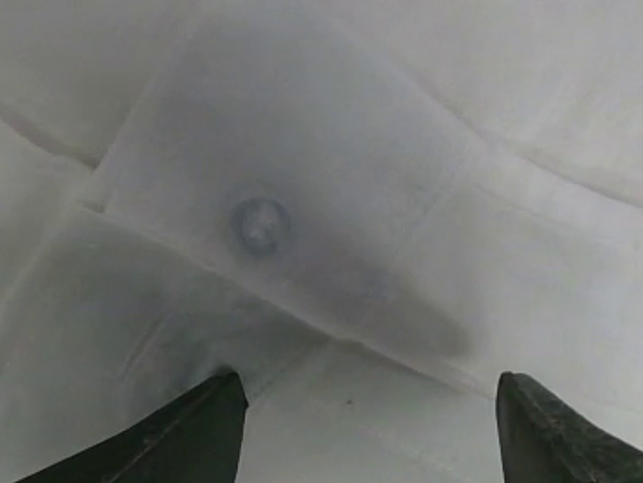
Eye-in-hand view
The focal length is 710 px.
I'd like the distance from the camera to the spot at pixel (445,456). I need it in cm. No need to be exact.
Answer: 16 cm.
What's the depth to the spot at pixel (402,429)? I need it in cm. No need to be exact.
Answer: 16 cm.
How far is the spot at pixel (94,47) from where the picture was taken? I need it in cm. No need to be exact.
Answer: 12 cm.
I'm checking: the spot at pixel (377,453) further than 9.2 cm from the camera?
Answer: Yes.
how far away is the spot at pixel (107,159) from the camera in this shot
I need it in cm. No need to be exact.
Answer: 13 cm.
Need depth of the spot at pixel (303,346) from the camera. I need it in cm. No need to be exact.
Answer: 15 cm.
